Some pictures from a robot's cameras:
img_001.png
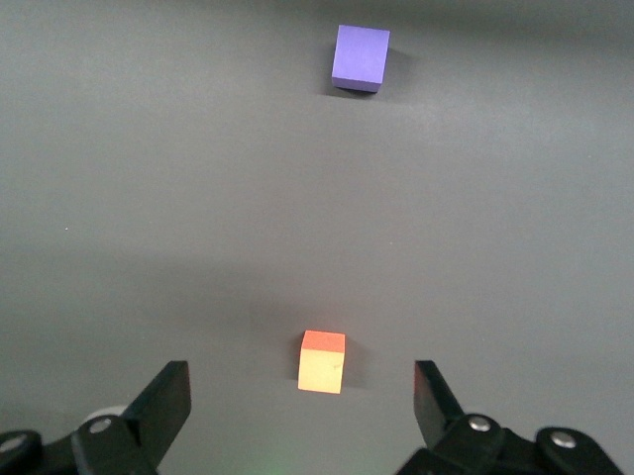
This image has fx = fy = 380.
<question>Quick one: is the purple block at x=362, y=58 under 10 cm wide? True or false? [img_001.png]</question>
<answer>True</answer>
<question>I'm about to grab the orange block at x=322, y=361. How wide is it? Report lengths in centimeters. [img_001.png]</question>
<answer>6.1 cm</answer>
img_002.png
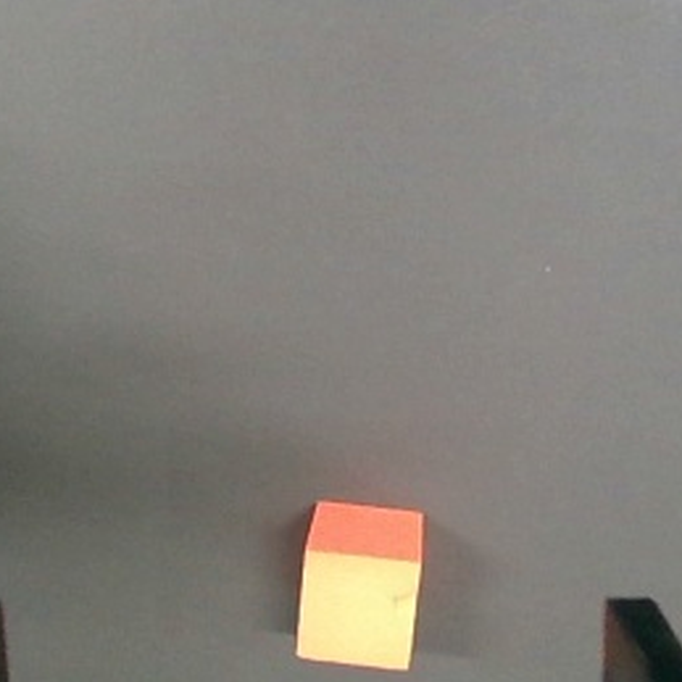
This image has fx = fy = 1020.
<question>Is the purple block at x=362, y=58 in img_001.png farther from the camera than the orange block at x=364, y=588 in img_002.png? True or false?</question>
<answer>False</answer>
